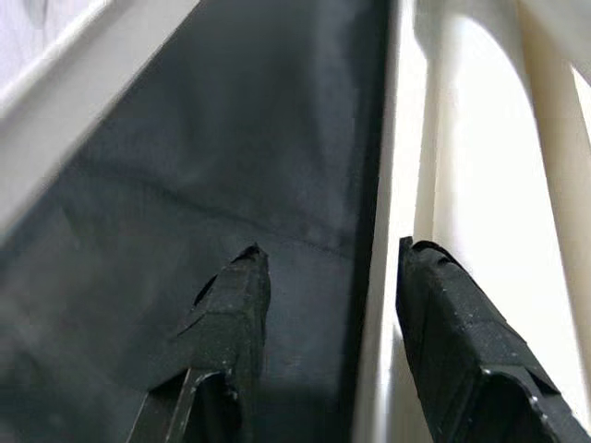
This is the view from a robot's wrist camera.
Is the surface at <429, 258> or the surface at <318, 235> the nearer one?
The surface at <429, 258>, I think.
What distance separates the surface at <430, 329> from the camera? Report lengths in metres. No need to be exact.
It's about 0.08 m away.
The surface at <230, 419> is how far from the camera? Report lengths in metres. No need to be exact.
0.06 m from the camera.
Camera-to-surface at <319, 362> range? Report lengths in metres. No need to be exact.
Approximately 0.12 m.
